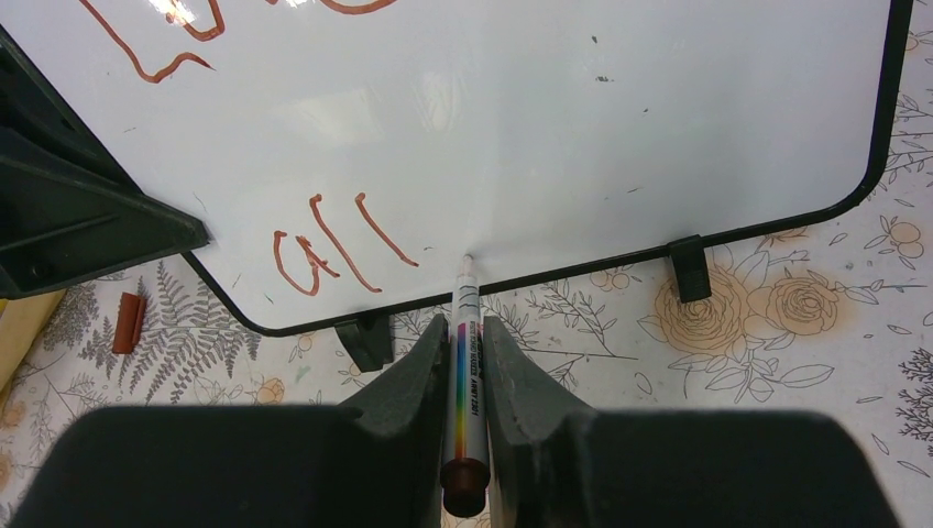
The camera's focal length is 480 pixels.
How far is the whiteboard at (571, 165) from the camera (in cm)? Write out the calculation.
True size ≈ 29.7 cm
Edges: (121, 165), (865, 165)
Apparent size = 865 − 121 = 744 px
Distance from the camera = focal length × true size ÷ apparent size = 480 × 29.7 ÷ 744 = 19.2 cm
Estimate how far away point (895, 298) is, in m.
0.20
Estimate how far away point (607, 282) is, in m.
0.23
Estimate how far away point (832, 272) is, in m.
0.21
